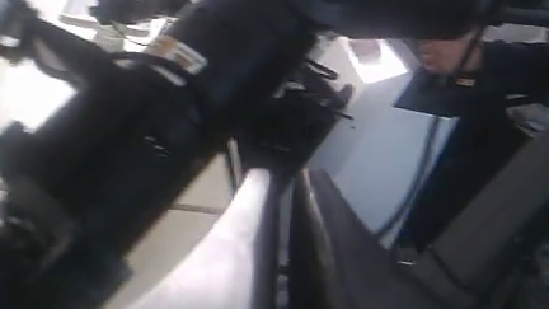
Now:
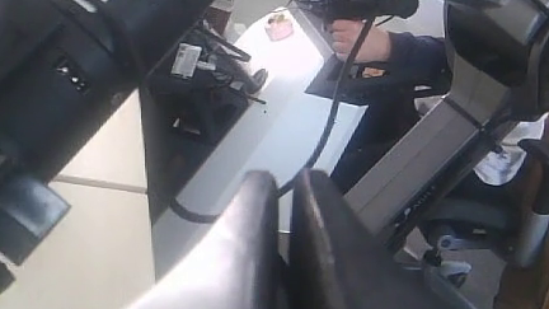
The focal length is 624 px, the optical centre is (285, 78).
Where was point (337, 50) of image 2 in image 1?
[425, 62]
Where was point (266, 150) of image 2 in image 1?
[357, 164]
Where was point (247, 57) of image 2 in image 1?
[334, 75]
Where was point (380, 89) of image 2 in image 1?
[471, 99]
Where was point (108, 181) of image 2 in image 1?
[212, 202]
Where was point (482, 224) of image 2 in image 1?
out of view
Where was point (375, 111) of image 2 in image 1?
[468, 122]
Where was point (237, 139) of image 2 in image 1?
[327, 154]
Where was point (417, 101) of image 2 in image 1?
[511, 109]
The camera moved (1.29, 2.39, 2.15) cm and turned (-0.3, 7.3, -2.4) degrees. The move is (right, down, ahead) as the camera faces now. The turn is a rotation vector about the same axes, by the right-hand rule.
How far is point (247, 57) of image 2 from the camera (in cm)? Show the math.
Match in image 1: (334, 75)
Lens distortion: small
Without the rotation = (334, 75) rotated by (0.3, -7.3, 2.4) degrees = (255, 72)
Parallax in y = 72 - 57 = 15 px
Pixels from centre = 72 - 78 = -6 px
Depth = (focal length * move down - pixels from centre * move ahead) / parallax = (624 * 2.39 - (-6) * 2.15) / 15 = (1491.36 - (-12.9)) / 15 = 1504.26 / 15 = 100.3 cm
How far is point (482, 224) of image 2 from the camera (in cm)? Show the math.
Match in image 1: out of view, so can't triangulate
Depth by eye ≈ 130.1 cm
